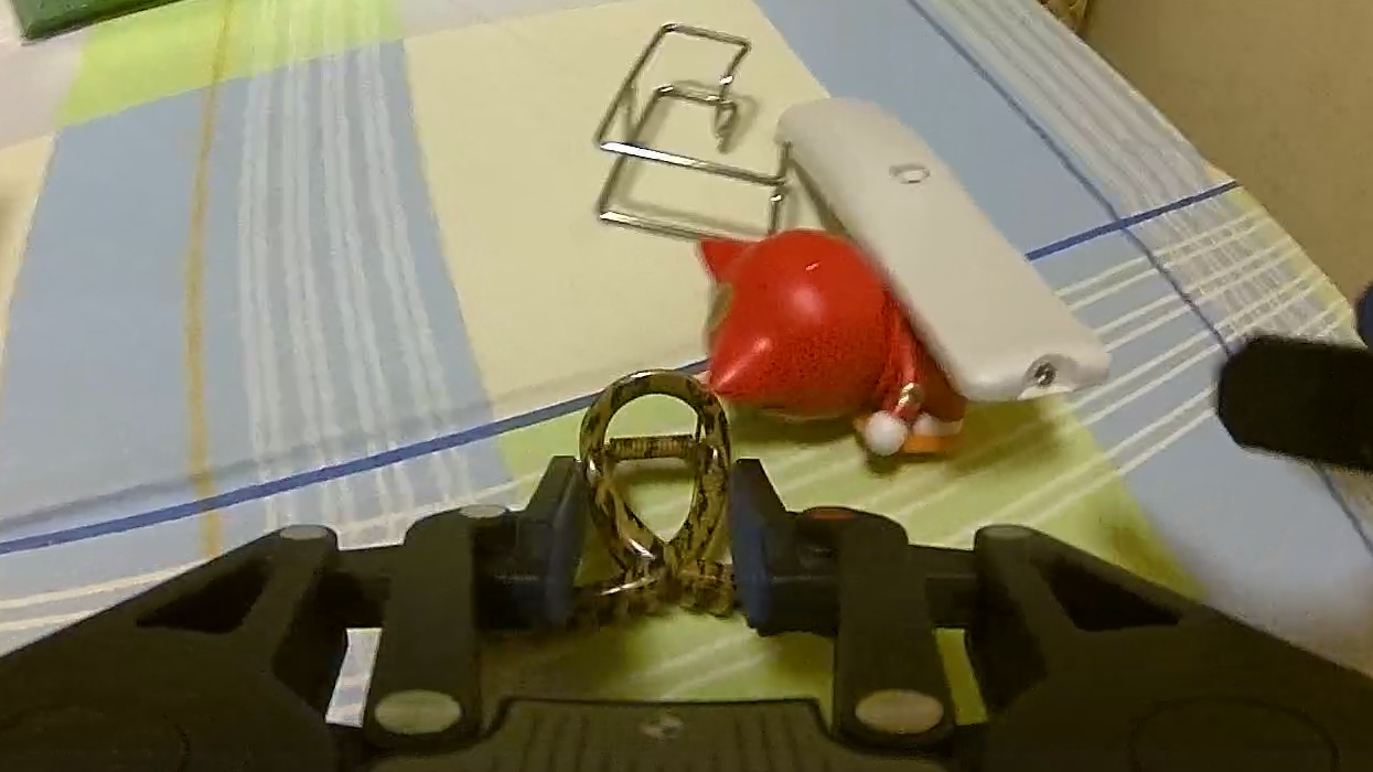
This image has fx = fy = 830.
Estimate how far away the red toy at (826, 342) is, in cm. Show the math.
True size ≈ 4.1 cm
Edge pixels: (801, 420), (857, 250)
Size in pixels = √((857 - 801)² + (420 - 250)²) = 179 px
Distance from the camera = focal length · true size / size in pixels = 830 · 4.1 / 179 = 19.0 cm
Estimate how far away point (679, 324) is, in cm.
22.2
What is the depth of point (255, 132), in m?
0.260
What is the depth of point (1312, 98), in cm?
60.0
